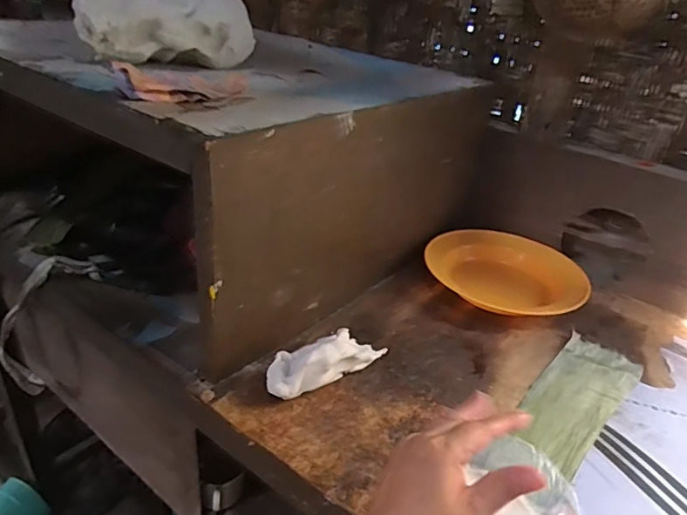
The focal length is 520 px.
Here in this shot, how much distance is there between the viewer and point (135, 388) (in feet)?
2.037

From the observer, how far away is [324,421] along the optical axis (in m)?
0.471

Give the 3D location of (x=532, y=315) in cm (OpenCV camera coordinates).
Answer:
(24.7, 7.7, 66.0)

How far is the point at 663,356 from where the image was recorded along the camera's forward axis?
607 millimetres

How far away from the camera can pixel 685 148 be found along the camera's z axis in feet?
2.661

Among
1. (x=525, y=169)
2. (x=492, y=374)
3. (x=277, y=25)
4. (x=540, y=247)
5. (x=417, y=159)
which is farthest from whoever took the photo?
(x=277, y=25)

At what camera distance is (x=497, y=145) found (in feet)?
2.620

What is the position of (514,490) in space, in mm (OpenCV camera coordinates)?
(104, 142, 299)

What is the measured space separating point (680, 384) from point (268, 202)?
1.640ft

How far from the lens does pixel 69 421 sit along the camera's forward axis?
54.16 inches

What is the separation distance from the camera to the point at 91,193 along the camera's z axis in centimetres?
78.3

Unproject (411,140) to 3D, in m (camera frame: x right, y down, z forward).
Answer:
(0.082, -0.134, 0.617)

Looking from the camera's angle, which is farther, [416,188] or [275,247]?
[416,188]

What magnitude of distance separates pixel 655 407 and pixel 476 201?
37.7 cm

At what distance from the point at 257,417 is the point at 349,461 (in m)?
0.095

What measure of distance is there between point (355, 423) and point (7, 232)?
55.4 centimetres

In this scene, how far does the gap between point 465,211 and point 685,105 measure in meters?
0.382

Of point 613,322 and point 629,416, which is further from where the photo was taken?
point 613,322

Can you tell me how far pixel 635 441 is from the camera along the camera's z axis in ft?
1.581

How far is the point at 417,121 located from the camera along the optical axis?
61.1 cm

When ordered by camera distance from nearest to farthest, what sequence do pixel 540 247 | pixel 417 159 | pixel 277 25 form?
pixel 417 159, pixel 540 247, pixel 277 25

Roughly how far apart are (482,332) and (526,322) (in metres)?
0.067
